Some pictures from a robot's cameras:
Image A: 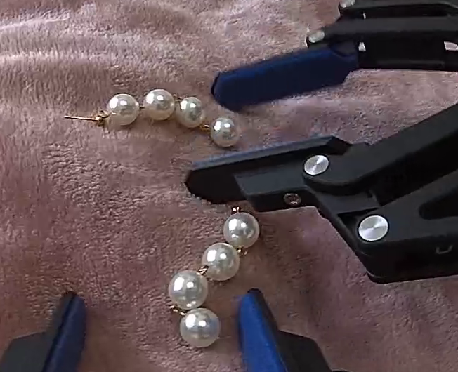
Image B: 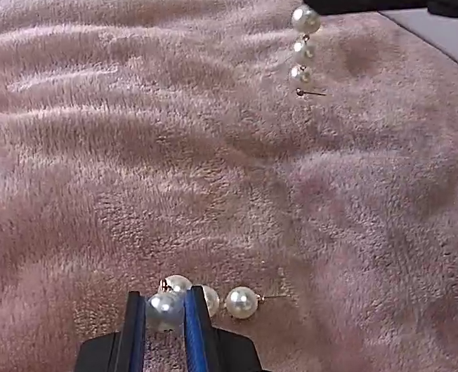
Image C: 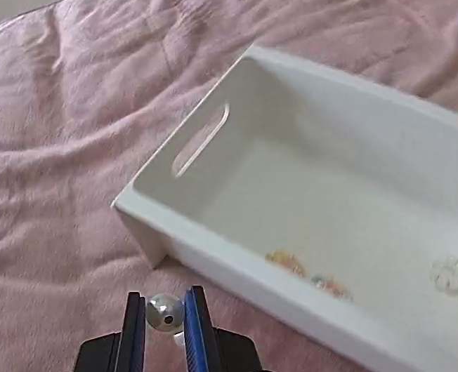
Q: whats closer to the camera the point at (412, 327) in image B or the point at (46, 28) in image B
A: The point at (412, 327) in image B sits closer.
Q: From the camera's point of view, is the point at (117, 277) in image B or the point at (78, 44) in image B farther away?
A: That would be the point at (78, 44) in image B.
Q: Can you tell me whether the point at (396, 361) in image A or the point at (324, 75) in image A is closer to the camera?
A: The point at (396, 361) in image A is nearer.
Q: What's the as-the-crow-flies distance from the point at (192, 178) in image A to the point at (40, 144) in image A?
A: Straight line: 54 millimeters.
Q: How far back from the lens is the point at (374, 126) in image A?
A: It's roughly 189 millimeters from the lens.
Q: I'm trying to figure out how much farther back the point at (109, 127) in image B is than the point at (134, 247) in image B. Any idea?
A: Estimated 31 millimeters.
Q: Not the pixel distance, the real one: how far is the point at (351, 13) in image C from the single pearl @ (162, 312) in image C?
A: ~534 millimeters
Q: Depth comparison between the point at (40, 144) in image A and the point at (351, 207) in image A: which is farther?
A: The point at (40, 144) in image A is the more distant one.
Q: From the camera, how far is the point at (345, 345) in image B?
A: About 157 millimeters.
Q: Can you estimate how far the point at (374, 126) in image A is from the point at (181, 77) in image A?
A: 89 millimeters
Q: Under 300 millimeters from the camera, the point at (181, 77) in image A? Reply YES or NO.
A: YES
